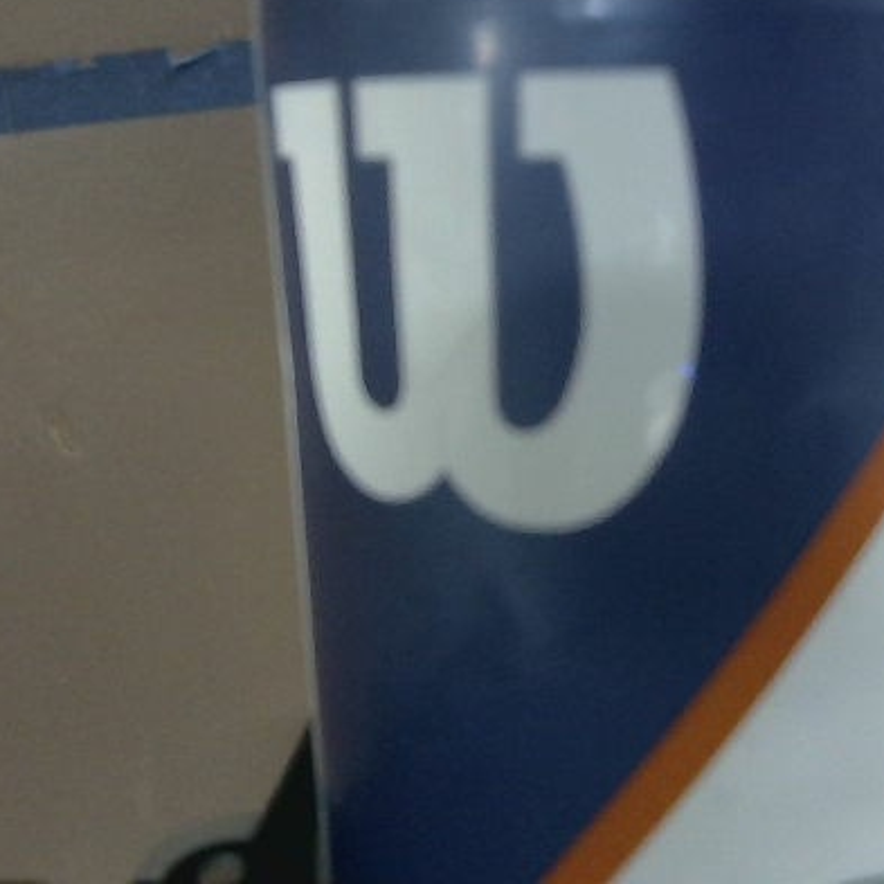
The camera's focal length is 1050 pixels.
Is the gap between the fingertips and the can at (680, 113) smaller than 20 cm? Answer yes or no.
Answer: Yes.
